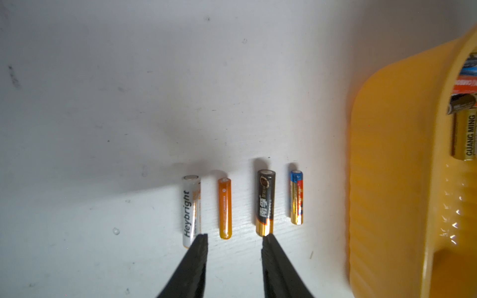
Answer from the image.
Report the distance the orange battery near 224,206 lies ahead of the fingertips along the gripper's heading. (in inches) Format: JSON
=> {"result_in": 1.2}
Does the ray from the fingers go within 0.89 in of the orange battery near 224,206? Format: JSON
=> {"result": true}
